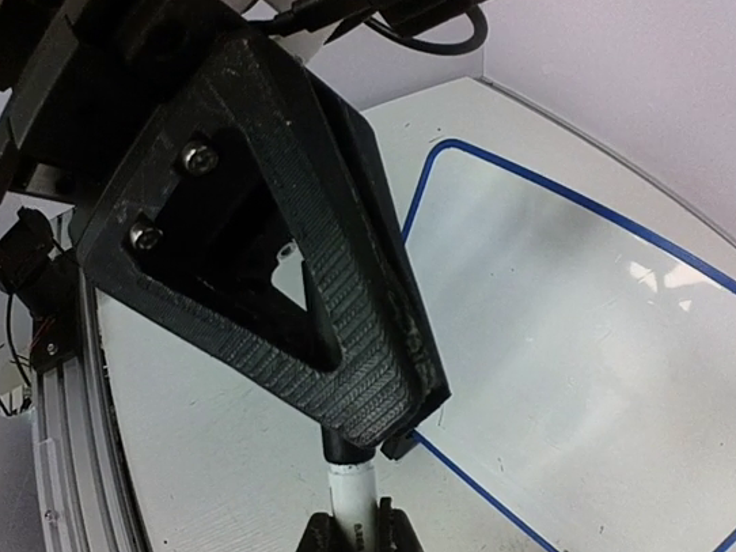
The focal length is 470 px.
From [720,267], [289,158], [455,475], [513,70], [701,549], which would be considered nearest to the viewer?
[289,158]

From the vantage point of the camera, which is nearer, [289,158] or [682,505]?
[289,158]

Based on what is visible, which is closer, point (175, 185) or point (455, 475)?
point (175, 185)

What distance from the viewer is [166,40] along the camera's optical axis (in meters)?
0.07

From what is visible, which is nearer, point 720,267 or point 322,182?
point 322,182

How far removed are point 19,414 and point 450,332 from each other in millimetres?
459

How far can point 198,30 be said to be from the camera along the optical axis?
78 mm

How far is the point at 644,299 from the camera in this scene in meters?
0.22

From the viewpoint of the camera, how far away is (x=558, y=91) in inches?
27.09

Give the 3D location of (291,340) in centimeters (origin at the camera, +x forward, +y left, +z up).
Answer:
(9.6, 1.6, -1.3)

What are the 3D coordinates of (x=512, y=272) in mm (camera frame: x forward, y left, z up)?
(277, -88, 2)

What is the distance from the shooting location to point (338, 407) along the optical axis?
0.09 metres

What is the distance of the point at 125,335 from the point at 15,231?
0.557ft

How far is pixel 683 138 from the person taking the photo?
0.51 meters

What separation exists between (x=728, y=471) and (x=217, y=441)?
382mm

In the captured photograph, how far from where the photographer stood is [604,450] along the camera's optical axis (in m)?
0.24

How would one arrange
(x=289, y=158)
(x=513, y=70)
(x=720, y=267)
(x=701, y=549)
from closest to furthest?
(x=289, y=158)
(x=701, y=549)
(x=720, y=267)
(x=513, y=70)

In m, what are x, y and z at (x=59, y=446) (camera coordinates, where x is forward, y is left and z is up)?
(0.367, 0.302, -0.164)

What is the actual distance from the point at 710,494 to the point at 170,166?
292 millimetres

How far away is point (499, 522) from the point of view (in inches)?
12.08

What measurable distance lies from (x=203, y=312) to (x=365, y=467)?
46mm

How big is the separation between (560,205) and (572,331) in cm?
7.2

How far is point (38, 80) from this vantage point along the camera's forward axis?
0.07 meters
